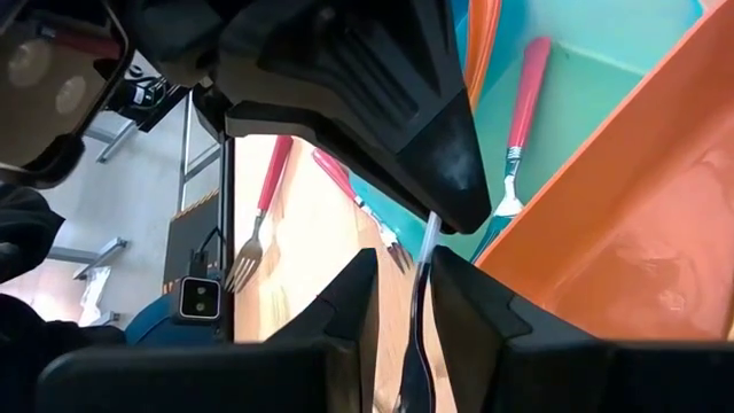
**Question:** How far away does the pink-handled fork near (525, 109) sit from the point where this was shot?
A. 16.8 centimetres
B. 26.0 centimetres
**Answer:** B.

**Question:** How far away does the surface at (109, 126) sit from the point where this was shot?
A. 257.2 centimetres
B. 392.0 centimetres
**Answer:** A.

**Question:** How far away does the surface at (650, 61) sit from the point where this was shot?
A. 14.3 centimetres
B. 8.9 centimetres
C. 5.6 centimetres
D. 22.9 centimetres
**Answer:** D.

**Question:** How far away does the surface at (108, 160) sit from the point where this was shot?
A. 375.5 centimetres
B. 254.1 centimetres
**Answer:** B.

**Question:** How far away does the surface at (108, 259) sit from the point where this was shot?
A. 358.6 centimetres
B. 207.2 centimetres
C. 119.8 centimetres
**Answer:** B.

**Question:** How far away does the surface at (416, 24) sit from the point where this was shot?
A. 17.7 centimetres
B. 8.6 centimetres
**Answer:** B.

